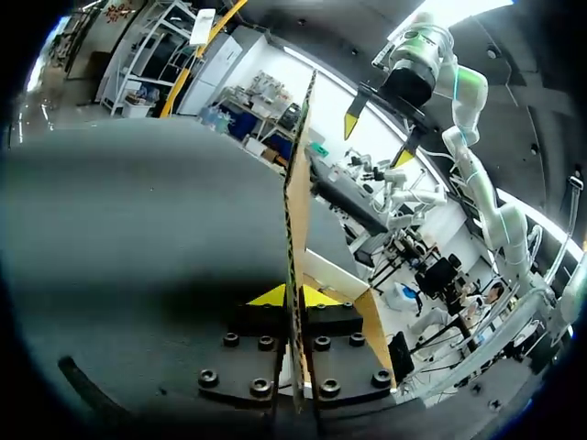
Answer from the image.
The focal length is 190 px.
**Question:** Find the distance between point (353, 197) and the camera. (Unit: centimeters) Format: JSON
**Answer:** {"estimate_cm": 148.4}

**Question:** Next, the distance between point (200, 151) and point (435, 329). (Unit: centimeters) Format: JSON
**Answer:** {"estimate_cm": 351.3}

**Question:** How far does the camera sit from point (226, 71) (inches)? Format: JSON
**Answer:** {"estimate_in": 129.8}

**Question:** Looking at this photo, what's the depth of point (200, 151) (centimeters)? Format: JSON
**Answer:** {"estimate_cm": 41.3}

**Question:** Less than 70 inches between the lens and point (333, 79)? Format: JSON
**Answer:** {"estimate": false}

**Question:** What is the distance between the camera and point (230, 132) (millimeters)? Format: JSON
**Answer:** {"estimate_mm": 3998}

